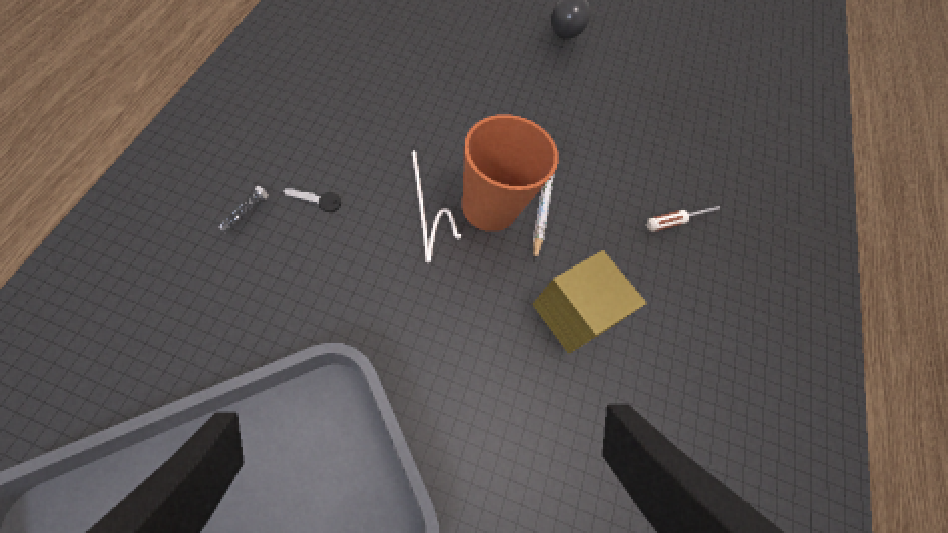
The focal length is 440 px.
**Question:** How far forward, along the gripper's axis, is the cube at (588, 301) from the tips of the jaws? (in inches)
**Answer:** 7.7

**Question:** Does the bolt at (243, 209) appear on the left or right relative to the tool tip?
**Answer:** left

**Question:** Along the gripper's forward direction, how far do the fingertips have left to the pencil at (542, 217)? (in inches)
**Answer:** 11.4

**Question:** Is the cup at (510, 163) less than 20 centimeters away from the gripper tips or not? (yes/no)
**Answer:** no

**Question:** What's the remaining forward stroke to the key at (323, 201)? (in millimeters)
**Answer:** 290

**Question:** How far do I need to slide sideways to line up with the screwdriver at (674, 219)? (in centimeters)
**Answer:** 23.9 to the right

